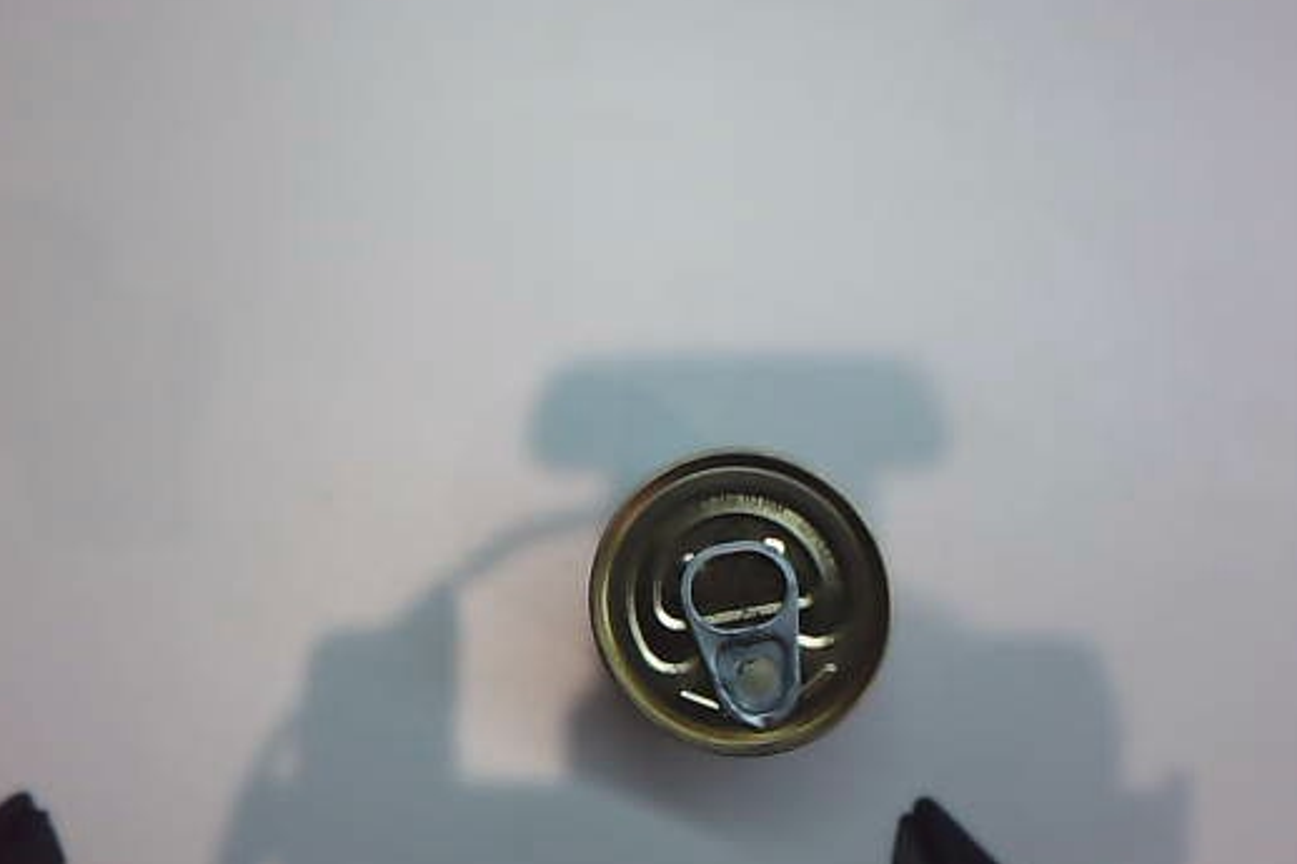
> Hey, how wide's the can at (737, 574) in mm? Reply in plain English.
To grasp the can at (737, 574), the gripper must open about 53mm.
